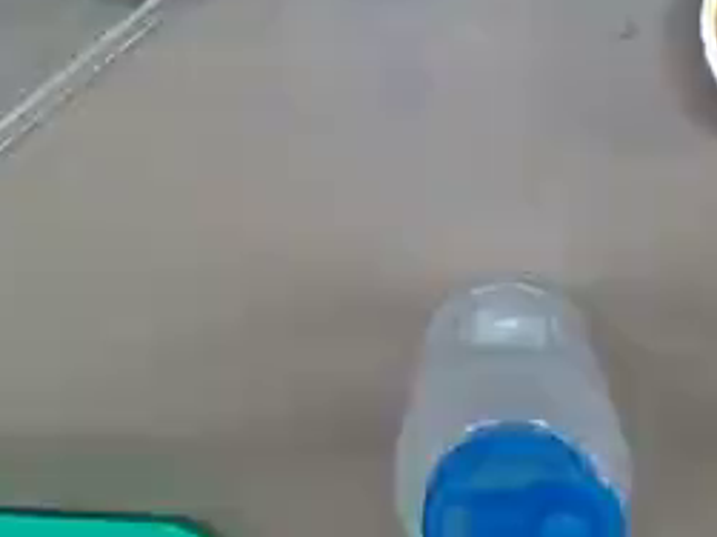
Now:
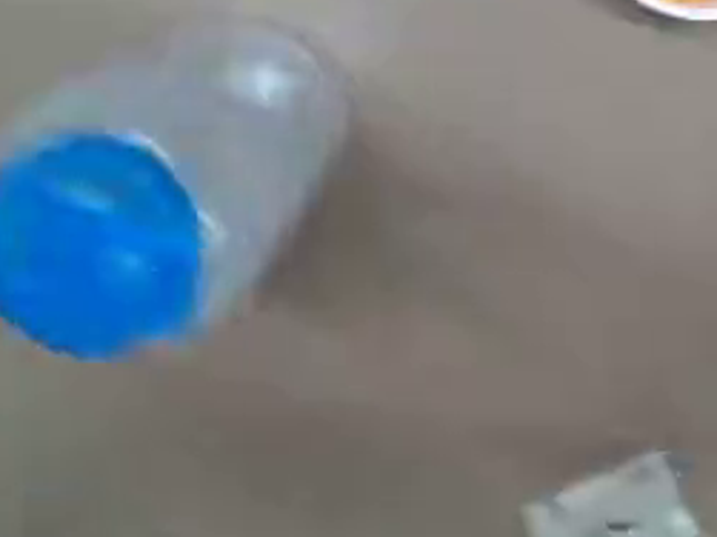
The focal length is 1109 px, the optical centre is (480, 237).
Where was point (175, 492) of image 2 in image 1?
out of view
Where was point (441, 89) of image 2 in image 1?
[654, 274]
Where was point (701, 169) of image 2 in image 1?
out of view
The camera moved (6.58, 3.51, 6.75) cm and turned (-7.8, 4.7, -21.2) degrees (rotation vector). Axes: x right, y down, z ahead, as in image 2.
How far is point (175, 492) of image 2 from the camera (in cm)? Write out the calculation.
In image 1: out of view, so can't triangulate
Estimated depth ≈ 59.7 cm
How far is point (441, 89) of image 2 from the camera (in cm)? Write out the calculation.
In image 1: (654, 274)
Lens distortion: small
Corrected for the turn = (654, 274) rotated by (7.8, -4.7, 21.2) degrees = (566, 170)
Shift in x = 566 - 441 = 125 px
Pixels from centre = 566 - 480 = 86 px
Depth = (focal length × move right - pixels from centre × move ahead) / shift = (1109 × 6.58 - 86 × 6.75) / 125 = (7297.22 - 580.5) / 125 = 6716.72 / 125 = 53.7 cm
